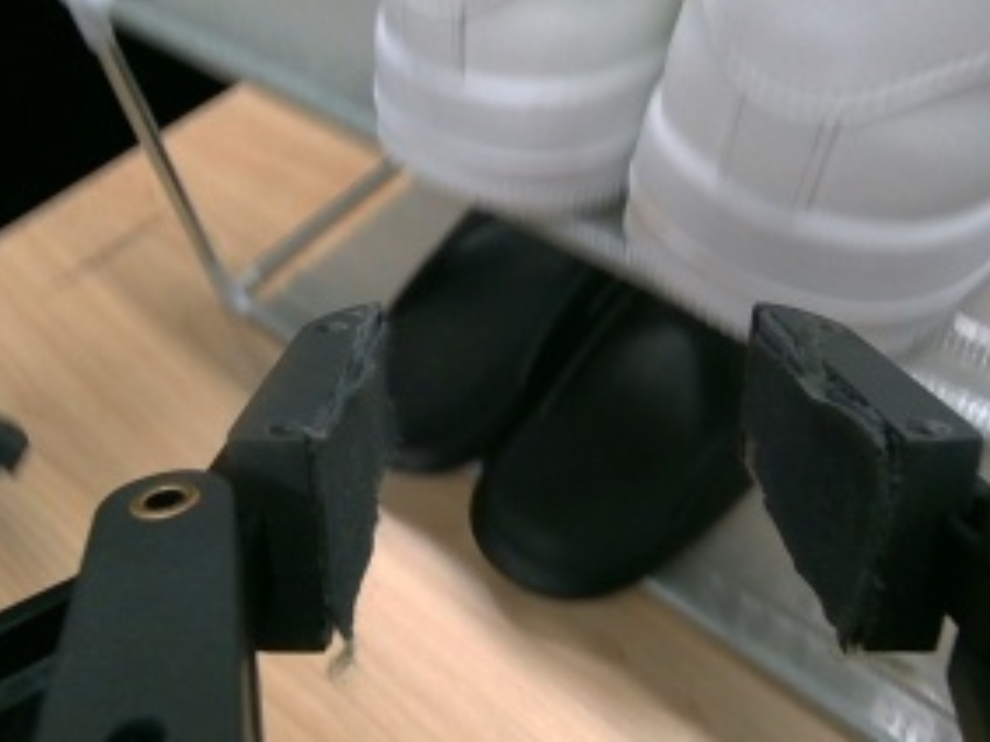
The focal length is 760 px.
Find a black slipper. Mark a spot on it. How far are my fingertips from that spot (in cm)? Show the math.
Where the fingertips would meet: pixel (565, 365), depth ≈ 11.2 cm
Black slipper: pixel (617, 474), depth ≈ 33.2 cm
Ahead = object depth - fingertip depth = 33.2 - 11.2 = 22.0 cm
Right of the fingertips ≈ 4.0 cm
Down from the fingertips ≈ 6.0 cm
Straight-line distance = √(ahead² + right² + down²) = √(22.0² + 4.0² + 6.0²) = 23.2 cm
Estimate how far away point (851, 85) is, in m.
0.148
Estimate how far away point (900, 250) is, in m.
0.168
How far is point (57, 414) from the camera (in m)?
0.405
